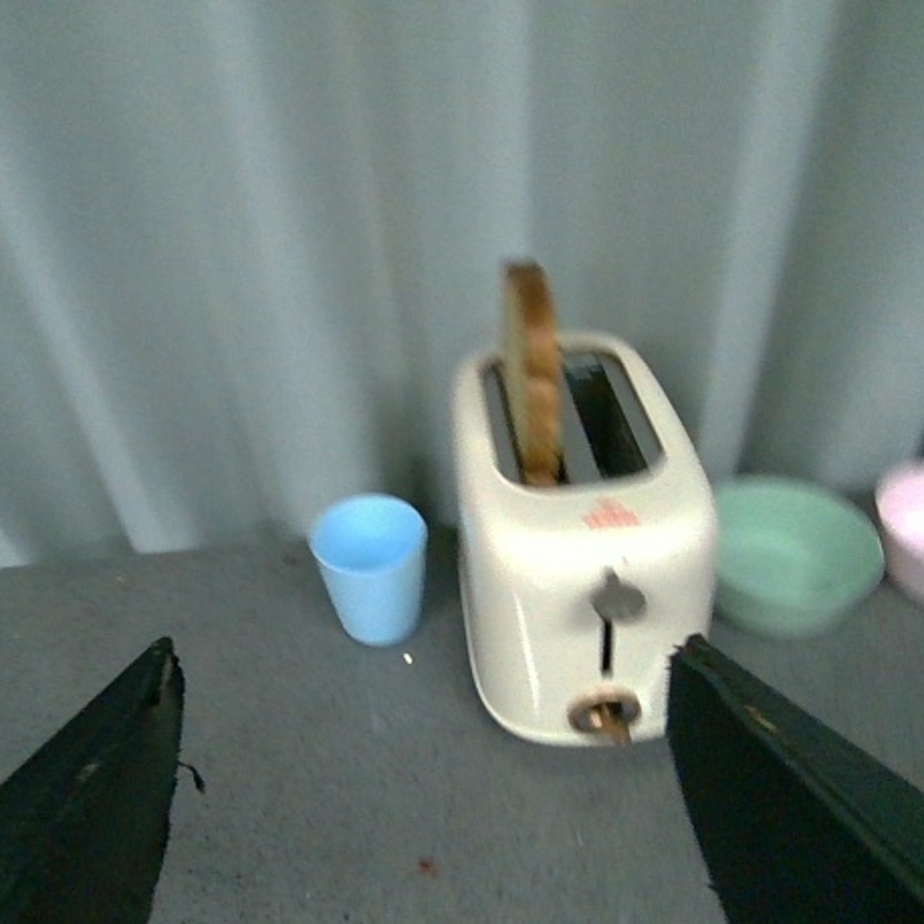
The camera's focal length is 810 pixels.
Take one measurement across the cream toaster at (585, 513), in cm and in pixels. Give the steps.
True size ≈ 25.1 cm
Opposite edges: (578, 331), (596, 745)
Size in pixels = √((596 − 578)² + (745 − 331)²) = 414 px
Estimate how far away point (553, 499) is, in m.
0.402
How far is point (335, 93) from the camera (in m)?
0.477
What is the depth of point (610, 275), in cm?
53.7
